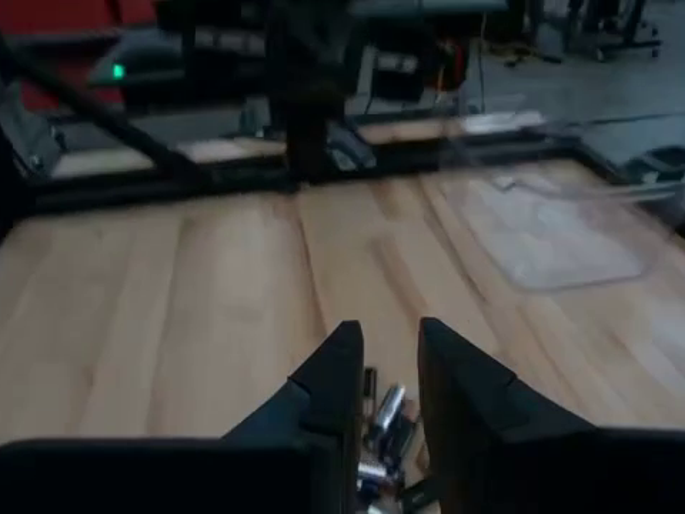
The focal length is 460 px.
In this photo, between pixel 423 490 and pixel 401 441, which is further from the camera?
pixel 401 441

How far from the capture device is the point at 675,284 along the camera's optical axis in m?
0.424

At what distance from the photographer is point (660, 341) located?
1.209 feet

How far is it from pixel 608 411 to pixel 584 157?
1.341 feet

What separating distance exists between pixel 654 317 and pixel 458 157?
31.2cm

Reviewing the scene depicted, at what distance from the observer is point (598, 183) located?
0.582 m

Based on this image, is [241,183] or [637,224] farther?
[241,183]

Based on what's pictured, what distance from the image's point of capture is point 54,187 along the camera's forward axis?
1.877 ft

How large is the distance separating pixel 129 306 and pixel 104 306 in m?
0.023

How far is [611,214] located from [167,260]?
0.484 meters

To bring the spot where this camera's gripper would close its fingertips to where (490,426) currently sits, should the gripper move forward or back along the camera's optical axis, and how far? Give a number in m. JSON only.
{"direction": "back", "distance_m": 0.048}

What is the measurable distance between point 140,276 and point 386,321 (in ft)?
0.802

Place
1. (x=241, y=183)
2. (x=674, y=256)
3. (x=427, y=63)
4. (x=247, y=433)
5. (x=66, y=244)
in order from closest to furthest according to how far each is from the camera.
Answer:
(x=247, y=433)
(x=427, y=63)
(x=674, y=256)
(x=66, y=244)
(x=241, y=183)

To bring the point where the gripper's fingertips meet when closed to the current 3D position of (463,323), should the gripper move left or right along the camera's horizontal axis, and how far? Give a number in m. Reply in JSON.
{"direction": "right", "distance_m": 0.092}

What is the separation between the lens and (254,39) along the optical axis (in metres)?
0.340

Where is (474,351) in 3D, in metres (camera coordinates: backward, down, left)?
(-0.086, 0.018, -0.024)

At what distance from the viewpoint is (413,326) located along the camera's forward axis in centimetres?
38.9

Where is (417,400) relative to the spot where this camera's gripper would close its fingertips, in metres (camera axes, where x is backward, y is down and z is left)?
(-0.220, 0.082, -0.044)

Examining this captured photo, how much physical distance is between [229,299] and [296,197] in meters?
0.190

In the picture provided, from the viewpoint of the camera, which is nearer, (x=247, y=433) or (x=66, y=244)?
(x=247, y=433)

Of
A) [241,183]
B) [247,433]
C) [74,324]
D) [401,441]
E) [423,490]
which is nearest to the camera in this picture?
[247,433]

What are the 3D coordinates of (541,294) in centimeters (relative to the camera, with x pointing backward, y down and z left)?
(-41.7, 3.4, -17.8)

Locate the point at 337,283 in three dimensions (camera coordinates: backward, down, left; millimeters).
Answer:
(-436, 25, 5)

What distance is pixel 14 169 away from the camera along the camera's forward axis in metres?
0.521

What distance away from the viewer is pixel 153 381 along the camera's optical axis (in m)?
0.348

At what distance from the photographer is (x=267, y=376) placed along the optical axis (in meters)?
0.350

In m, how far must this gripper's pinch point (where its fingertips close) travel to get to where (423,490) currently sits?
0.207
